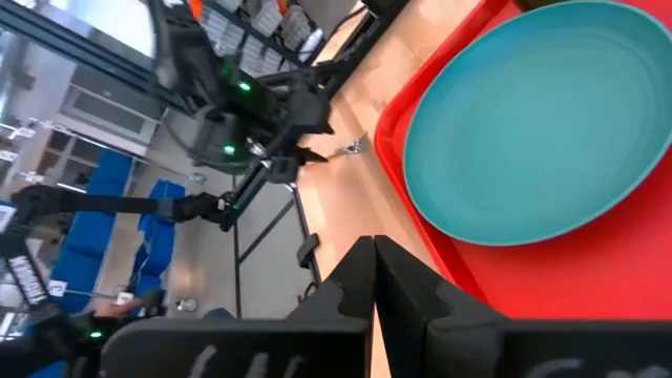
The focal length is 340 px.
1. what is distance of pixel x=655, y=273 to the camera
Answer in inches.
approx. 9.2 in
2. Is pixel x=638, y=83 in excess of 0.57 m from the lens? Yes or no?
no
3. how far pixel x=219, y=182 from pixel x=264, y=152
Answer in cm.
approx. 302.2 cm
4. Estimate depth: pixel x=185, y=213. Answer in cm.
approx. 78.2 cm
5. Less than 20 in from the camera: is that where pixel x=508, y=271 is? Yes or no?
yes
